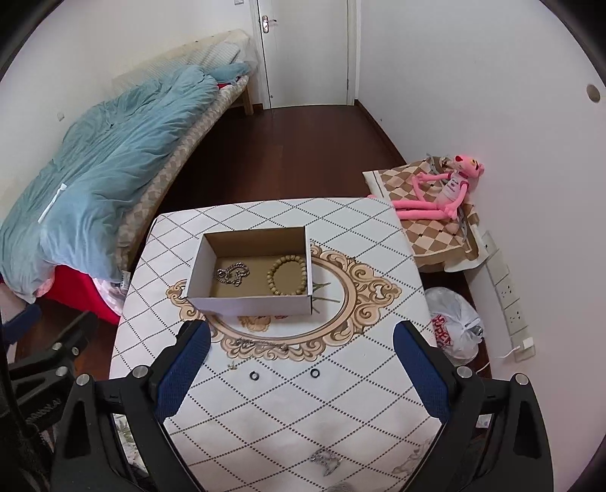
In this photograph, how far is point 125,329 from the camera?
1.129ft

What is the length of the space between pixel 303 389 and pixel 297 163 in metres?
1.35

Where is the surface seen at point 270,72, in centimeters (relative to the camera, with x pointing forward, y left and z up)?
(173.2, 30.4, 179.5)

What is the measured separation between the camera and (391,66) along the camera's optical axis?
3.478 ft

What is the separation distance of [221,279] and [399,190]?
0.76 m

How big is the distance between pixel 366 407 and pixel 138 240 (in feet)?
2.32

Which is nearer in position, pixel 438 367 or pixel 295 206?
pixel 438 367

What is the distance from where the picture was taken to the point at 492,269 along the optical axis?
1.962 ft

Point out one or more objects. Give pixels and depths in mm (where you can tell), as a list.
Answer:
- pink plush toy (439, 189)
- thin silver chain (260, 343)
- table (265, 409): 276 mm
- wooden bead bracelet (288, 274)
- open cardboard box (250, 305): 321 mm
- plastic bag (455, 327): 568 mm

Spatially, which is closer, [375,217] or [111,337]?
[375,217]

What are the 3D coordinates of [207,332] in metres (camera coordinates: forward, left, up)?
(0.103, 0.046, -0.036)

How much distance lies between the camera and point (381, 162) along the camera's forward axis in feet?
4.55

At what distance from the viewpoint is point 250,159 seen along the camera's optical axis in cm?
145.7

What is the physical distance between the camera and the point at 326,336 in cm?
33.7

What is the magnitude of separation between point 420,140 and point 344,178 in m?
0.49

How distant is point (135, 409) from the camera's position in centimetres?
4.6

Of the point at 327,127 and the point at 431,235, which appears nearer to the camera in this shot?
the point at 431,235

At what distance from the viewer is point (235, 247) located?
0.40 m
